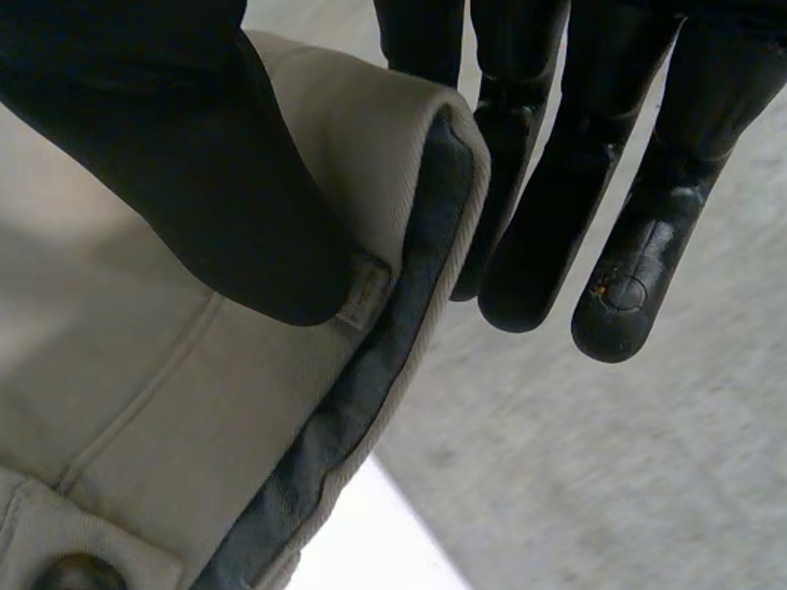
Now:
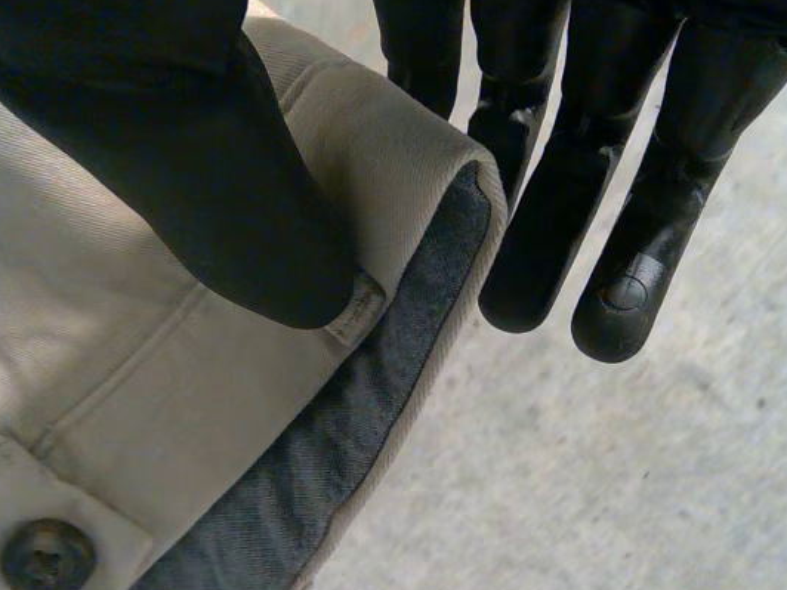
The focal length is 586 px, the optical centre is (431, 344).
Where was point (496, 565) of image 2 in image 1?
[606, 429]
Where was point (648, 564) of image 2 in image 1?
[769, 435]
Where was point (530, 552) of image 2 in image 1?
[643, 418]
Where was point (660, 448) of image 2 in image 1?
out of view
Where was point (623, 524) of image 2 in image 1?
[745, 394]
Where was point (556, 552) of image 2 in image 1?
[671, 419]
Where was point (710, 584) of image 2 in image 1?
out of view
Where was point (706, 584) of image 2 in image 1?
out of view
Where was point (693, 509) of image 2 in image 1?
out of view
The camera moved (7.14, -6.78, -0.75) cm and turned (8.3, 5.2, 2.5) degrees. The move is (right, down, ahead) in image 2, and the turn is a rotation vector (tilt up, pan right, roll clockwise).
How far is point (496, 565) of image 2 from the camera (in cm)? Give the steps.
Match in image 1: (606, 429)
Lens distortion: small
Corrected for the turn = (606, 429) rotated by (-8.3, -5.2, -2.5) degrees = (559, 508)
Parallax in x = 559 − 496 = 63 px
Pixels from centre = 559 − 431 = 128 px
Depth = (focal length × move right − pixels from centre × move ahead) ÷ parallax = (586 × 7.14 − 128 × (-0.75)) ÷ 63 = (4184.04 − (-96)) ÷ 63 = 4280.04 ÷ 63 = 67.9 cm
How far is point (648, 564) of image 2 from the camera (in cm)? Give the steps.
Match in image 1: (769, 435)
Lens distortion: small
Corrected for the turn = (769, 435) rotated by (-8.3, -5.2, -2.5) degrees = (716, 504)
Parallax in x = 716 − 648 = 68 px
Pixels from centre = 716 − 431 = 285 px
Depth = (focal length × move right − pixels from centre × move ahead) ÷ parallax = (586 × 7.14 − 285 × (-0.75)) ÷ 68 = (4184.04 − (-213.75)) ÷ 68 = 4397.79 ÷ 68 = 64.7 cm
